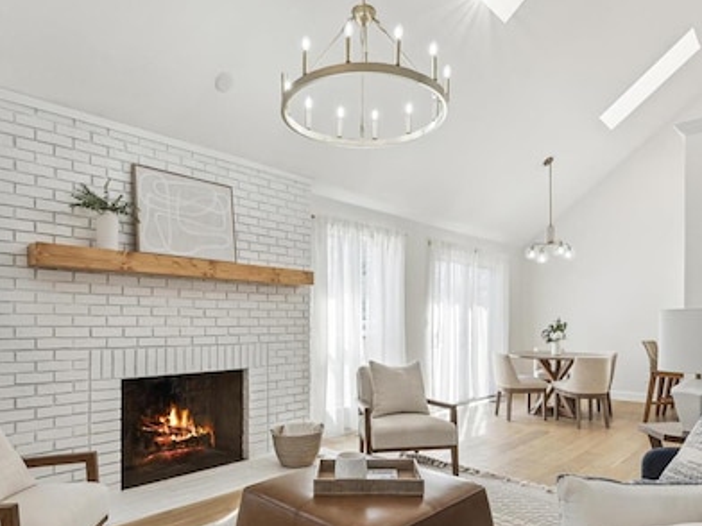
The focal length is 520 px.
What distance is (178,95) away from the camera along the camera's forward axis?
3.56 m

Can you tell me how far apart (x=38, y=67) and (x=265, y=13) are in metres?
1.35

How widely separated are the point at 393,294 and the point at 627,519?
455 centimetres

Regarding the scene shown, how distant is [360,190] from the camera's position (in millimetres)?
5249

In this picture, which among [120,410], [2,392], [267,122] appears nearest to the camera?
[2,392]

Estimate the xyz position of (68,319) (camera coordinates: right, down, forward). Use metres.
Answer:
(-1.74, 0.35, 3.16)

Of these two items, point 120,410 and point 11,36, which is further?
point 120,410

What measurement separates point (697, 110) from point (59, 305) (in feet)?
24.0

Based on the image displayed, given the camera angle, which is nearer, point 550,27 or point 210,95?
point 210,95

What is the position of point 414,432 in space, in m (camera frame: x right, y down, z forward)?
(0.43, 1.16, 3.45)

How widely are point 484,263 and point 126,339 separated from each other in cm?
519

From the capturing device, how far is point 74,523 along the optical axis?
1.93 meters

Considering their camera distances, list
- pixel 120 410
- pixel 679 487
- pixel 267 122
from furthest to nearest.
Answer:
1. pixel 267 122
2. pixel 120 410
3. pixel 679 487

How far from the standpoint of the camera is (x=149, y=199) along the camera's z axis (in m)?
3.60

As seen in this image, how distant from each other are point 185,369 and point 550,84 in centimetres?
414

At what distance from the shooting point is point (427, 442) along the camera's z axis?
346cm

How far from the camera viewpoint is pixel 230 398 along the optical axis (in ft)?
13.8

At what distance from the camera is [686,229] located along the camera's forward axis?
14.8ft

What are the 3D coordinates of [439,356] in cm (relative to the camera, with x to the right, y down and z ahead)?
(108, 117, 631)

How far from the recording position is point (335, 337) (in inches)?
197

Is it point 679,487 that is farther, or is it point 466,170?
point 466,170

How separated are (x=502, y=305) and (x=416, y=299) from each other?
7.03 ft

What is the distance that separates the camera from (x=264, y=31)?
3374 millimetres
